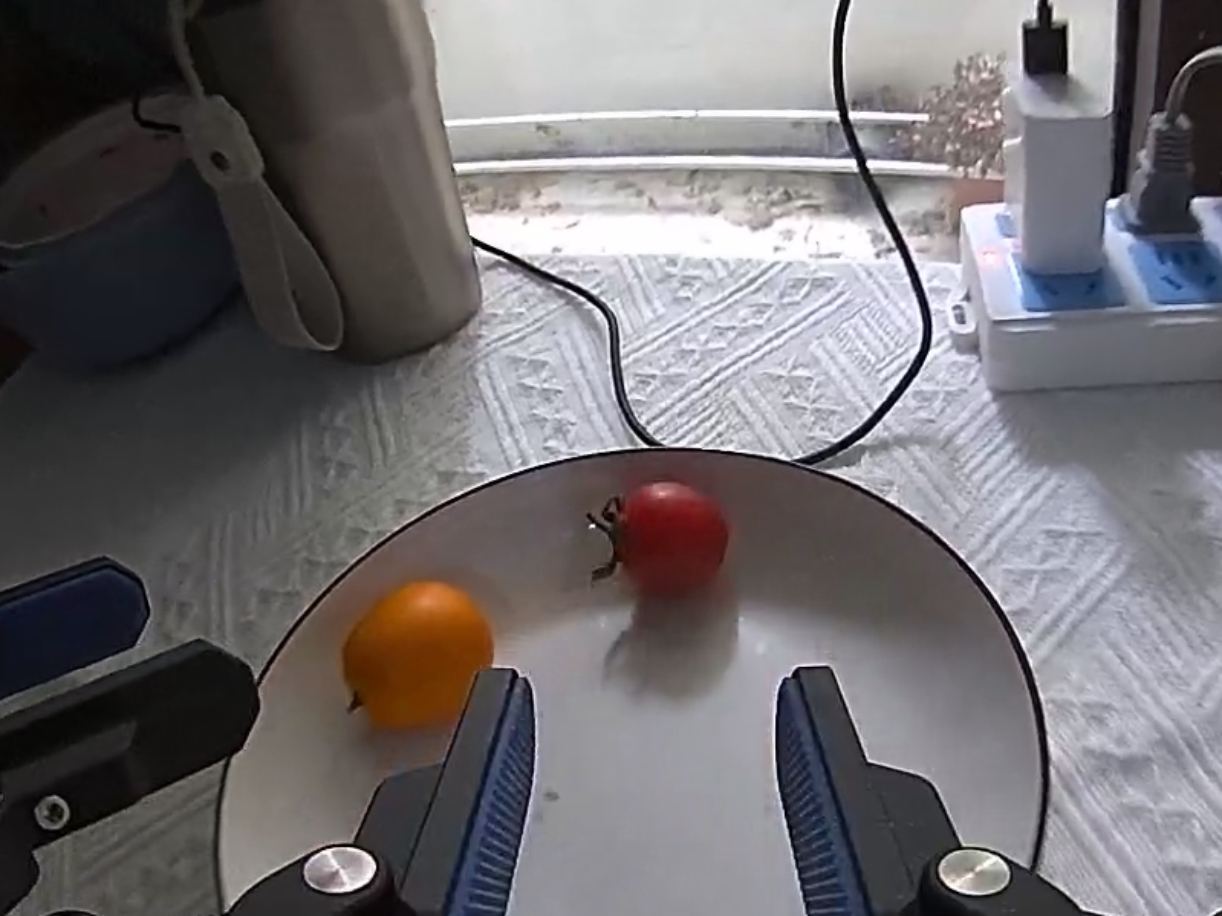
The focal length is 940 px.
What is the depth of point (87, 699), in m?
0.11
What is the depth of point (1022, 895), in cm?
7.3
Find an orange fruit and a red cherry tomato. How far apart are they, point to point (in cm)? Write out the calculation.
Orange fruit: pixel (416, 652), depth ≈ 20.7 cm
Red cherry tomato: pixel (670, 534), depth ≈ 22.5 cm
Offset across the image ≈ 6.4 cm
Depth offset = 22.5 − 20.7 = 1.8 cm
Distance = √(offset across the image² + depth offset²) = √(6.4² + 1.8²) = 6.6 cm
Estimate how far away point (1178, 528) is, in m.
0.23
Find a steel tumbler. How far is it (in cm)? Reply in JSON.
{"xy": [346, 133], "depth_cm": 28.0}
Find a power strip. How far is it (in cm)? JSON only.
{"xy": [1126, 303], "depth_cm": 25.6}
